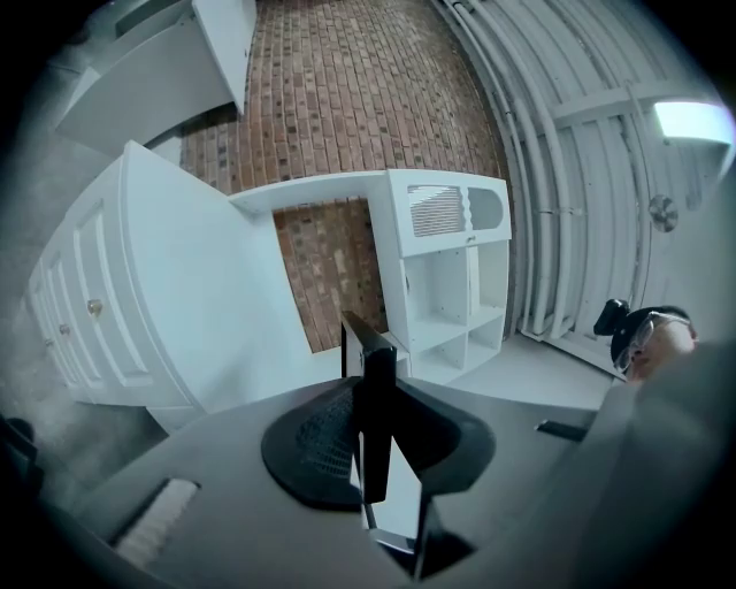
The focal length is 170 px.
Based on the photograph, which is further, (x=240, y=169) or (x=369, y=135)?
(x=369, y=135)

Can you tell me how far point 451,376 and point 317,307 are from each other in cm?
82.2

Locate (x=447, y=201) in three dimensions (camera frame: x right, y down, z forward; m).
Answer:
(0.300, -0.352, 0.608)

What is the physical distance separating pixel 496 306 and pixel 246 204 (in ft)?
4.285

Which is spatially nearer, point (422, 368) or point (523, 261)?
point (422, 368)

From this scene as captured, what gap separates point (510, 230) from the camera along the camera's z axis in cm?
73.2

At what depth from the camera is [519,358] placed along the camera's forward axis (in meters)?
1.114

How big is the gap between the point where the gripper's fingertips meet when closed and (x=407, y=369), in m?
0.721

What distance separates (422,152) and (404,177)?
55.8 centimetres

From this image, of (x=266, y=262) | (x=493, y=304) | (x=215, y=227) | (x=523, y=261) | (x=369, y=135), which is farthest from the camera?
(x=523, y=261)

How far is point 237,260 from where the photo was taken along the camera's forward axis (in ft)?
1.424

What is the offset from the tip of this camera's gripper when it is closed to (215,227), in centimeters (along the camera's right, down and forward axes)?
(-39.0, -21.2, 22.2)

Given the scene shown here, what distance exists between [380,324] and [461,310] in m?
0.454

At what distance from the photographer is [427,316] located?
96.8 centimetres

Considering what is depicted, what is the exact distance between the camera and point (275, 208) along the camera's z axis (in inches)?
25.29

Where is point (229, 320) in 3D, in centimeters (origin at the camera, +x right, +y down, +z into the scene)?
(-32.5, 6.6, 33.5)

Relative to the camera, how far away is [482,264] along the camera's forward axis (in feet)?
3.008

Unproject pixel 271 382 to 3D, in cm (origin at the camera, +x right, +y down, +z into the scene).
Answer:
(-30.0, 27.6, 45.5)

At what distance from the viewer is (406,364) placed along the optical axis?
2.420 ft

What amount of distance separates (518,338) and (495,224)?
4.157 feet

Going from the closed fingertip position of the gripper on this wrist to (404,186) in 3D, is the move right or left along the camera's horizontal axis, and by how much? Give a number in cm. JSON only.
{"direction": "right", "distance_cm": 10.5}

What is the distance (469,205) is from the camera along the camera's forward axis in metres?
0.655

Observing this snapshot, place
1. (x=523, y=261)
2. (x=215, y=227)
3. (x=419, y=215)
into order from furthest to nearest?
1. (x=523, y=261)
2. (x=419, y=215)
3. (x=215, y=227)

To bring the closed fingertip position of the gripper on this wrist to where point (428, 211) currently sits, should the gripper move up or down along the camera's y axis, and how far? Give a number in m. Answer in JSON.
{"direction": "up", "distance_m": 0.351}

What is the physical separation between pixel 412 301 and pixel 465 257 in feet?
1.212

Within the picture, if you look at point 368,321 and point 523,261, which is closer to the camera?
point 368,321

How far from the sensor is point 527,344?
48.61 inches
